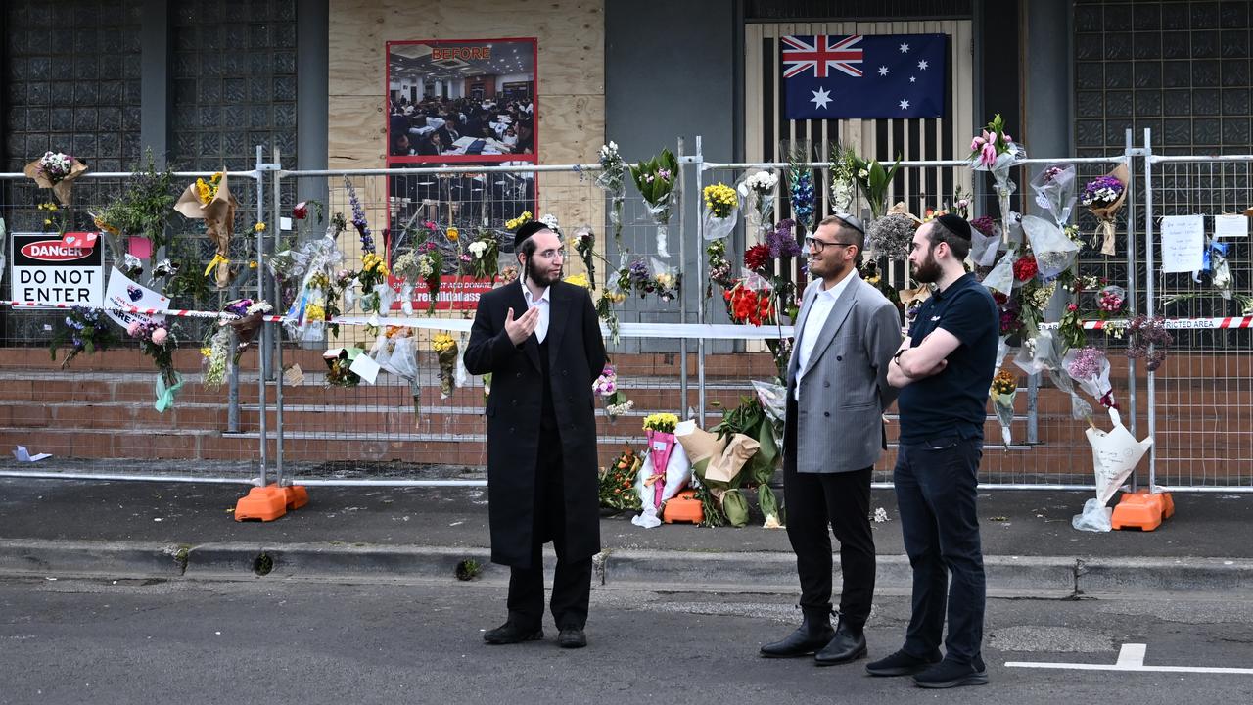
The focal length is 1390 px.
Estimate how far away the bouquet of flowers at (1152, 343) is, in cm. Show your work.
Opposite edges: (1149, 316), (1149, 371)
Physical span ~ 34.3 cm
Apparent span = 371 - 316 = 55 px
Distance = focal length * physical span / apparent span = 1390 * 34.3 / 55 = 866.9 cm
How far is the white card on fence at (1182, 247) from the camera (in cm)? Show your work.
Opposite edges: (1182, 215), (1182, 273)
Physical span ~ 35.8 cm
Apparent span = 273 - 215 = 58 px
Distance = focal length * physical span / apparent span = 1390 * 35.8 / 58 = 858.0 cm
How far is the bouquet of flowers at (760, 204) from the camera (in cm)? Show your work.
Opposite edges: (766, 170), (758, 228)
Physical span ~ 38.1 cm
Apparent span = sqrt((766 - 758)**2 + (228 - 170)**2) = 59 px
Distance = focal length * physical span / apparent span = 1390 * 38.1 / 59 = 897.6 cm
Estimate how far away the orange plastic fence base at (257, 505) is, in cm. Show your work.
Opposite edges: (234, 510), (287, 510)
Physical span ~ 35.5 cm
Apparent span = 287 - 234 = 53 px
Distance = focal length * physical span / apparent span = 1390 * 35.5 / 53 = 931.0 cm
